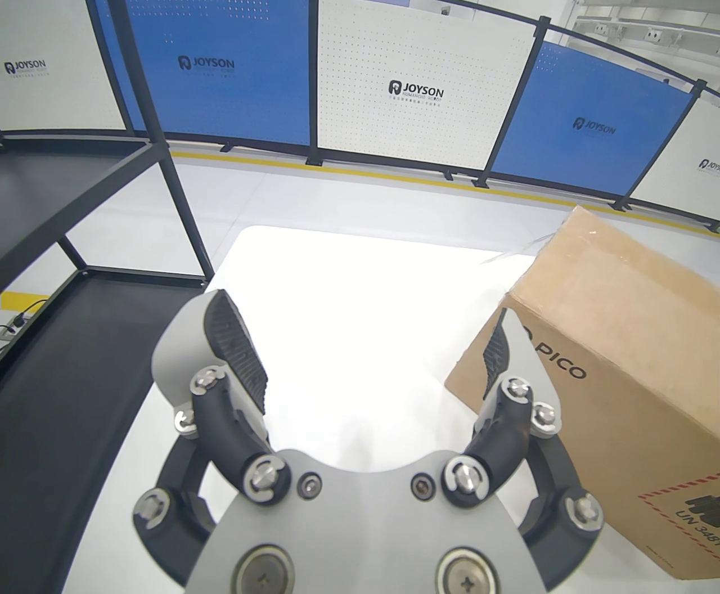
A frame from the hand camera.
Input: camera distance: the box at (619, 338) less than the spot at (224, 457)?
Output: no
